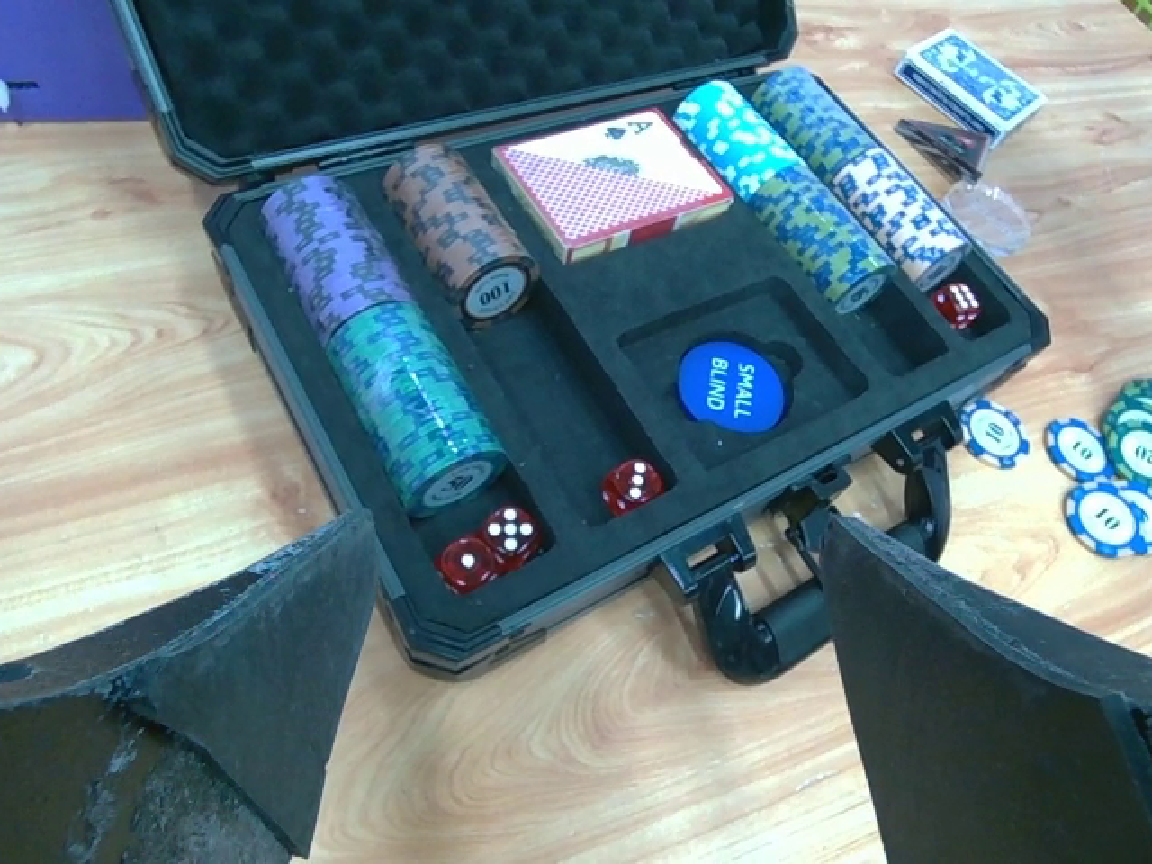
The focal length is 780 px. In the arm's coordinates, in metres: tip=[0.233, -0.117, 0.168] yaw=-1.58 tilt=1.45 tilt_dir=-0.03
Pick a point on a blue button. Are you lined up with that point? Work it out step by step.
Blue button: at (728, 377)
Spot straight below the gripper: (515, 717)
Gap right in the image ≈ 0.079 m
Gap up in the image ≈ 0.137 m
Image right, in the arm's axes = (cos(yaw), sin(yaw)) = (cos(-1.58), sin(-1.58)) = (-0.009, -1.000)
Image up, in the arm's axes = (-sin(yaw), cos(yaw)) = (1.000, -0.009)
Move = gap right · image right + gap up · image up = 0.079 · (-0.009, -1.000) + 0.137 · (1.000, -0.009) = (0.136, -0.080) m
Goal = tip + move = (0.233, -0.117) + (0.136, -0.080) = (0.369, -0.197) m
Length of the move = √(0.136² + (-0.080)²) = 0.158 m
Lined up (within 0.02 m)? 0.158 ≥ 0.02, so no
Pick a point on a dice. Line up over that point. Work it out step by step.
Dice: at (632, 485)
Spot straight below the gripper: (515, 717)
Gap right in the image ≈ 0.033 m
Gap up in the image ≈ 0.073 m
Image right, in the arm's axes = (cos(yaw), sin(yaw)) = (cos(-1.58), sin(-1.58)) = (-0.009, -1.000)
Image up, in the arm's axes = (-sin(yaw), cos(yaw)) = (1.000, -0.009)
Move = gap right · image right + gap up · image up = 0.033 · (-0.009, -1.000) + 0.073 · (1.000, -0.009) = (0.073, -0.034) m
Goal = tip + move = (0.233, -0.117) + (0.073, -0.034) = (0.306, -0.151) m
Length of the move = √(0.073² + (-0.034)²) = 0.081 m
Already lined up (within 0.02 m)? 0.081 ≥ 0.02, so no
